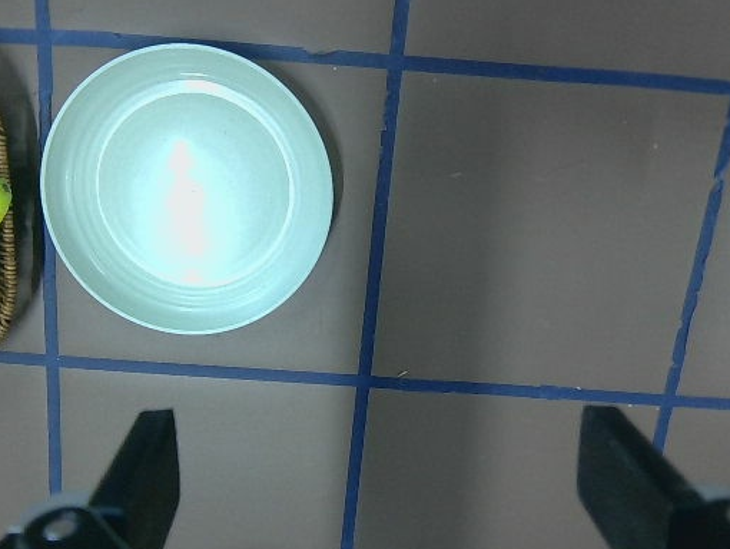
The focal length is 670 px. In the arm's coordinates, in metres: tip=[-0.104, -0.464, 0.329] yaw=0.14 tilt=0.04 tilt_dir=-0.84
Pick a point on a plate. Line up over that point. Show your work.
Plate: pixel (189, 188)
Spot straight below the gripper: (345, 203)
Error right in the picture: about -0.110 m
Error up in the picture: about 0.014 m
Picture right, in the arm's axes = (cos(yaw), sin(yaw)) = (cos(0.14), sin(0.14)) = (0.990, 0.140)
Picture up, in the arm's axes = (-sin(yaw), cos(yaw)) = (-0.140, 0.990)
Move = error right * picture right + error up * picture up = -0.110 * (0.990, 0.140) + 0.014 * (-0.140, 0.990) = (-0.111, -0.002) m
Target = tip + move = (-0.104, -0.464) + (-0.111, -0.002) = (-0.215, -0.466) m
Distance to move = sqrt((-0.111)^2 + (-0.002)^2) = 0.111 m
Lined up already (within 0.02 m)? 0.111 >= 0.02, so no
